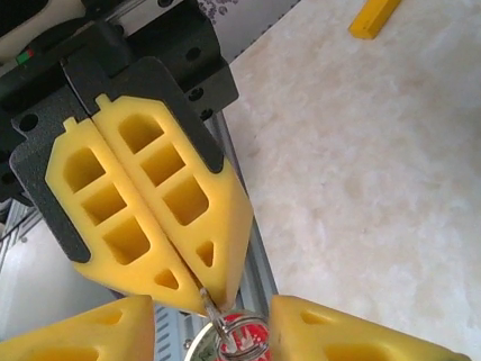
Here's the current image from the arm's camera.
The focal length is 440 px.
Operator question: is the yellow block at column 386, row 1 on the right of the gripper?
yes
